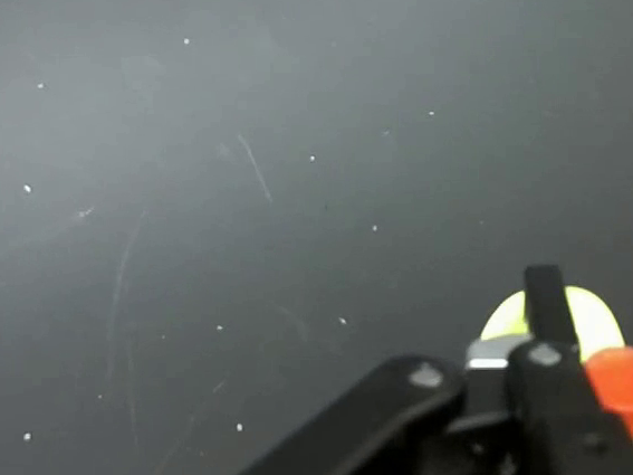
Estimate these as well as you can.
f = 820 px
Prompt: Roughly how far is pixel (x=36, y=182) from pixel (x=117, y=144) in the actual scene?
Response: 2.6 cm.

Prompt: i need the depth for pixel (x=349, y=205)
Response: 28.4 cm.

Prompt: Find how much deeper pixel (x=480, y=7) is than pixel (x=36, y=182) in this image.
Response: 5.4 cm.

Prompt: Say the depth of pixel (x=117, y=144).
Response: 27.5 cm.

